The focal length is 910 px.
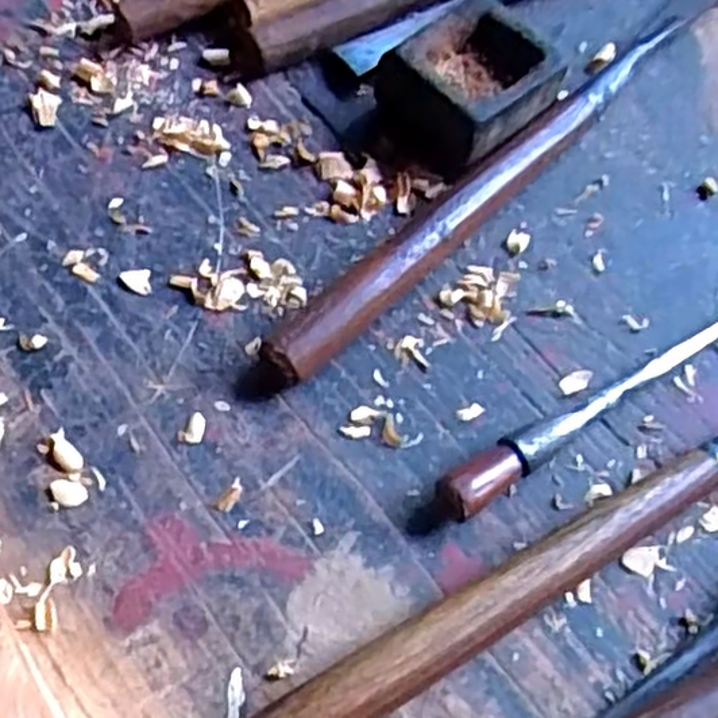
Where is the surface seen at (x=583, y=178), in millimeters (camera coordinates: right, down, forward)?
(79, -64, 331)

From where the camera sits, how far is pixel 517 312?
302mm

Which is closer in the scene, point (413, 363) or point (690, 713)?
point (690, 713)

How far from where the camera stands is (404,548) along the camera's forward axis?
26.0 cm

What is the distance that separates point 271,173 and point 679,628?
7.75 inches

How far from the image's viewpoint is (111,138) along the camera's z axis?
1.054 ft

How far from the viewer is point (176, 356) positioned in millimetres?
282

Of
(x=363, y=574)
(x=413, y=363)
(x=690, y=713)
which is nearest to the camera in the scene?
(x=690, y=713)

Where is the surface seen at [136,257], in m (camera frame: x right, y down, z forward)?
(-0.074, -0.034, 0.298)

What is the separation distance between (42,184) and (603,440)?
20.5cm

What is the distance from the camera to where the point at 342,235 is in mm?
312

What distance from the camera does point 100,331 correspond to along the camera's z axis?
0.930 ft

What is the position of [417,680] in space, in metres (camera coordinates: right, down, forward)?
(0.015, 0.081, 0.226)

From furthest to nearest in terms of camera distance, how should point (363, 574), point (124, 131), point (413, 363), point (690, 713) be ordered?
point (124, 131)
point (413, 363)
point (363, 574)
point (690, 713)

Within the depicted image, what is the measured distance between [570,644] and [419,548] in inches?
1.92

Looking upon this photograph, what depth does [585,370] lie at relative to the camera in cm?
29.2

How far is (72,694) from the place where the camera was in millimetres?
231

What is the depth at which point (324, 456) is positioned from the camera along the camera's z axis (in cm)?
27.1

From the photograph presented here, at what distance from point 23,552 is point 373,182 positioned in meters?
0.17

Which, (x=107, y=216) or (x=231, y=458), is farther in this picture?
(x=107, y=216)

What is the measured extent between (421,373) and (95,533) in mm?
111

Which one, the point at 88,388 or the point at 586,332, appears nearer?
the point at 88,388

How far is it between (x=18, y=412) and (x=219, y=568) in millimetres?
78
